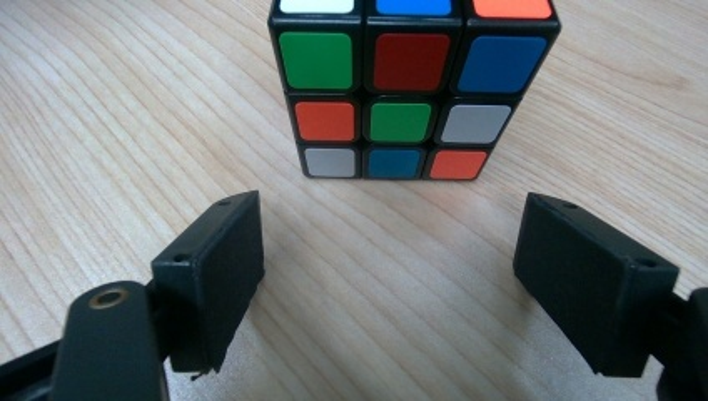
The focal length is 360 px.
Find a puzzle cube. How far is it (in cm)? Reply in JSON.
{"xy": [409, 86], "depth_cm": 7.3}
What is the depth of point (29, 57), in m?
0.145
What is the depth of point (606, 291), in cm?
6.3
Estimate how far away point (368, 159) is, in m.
0.095
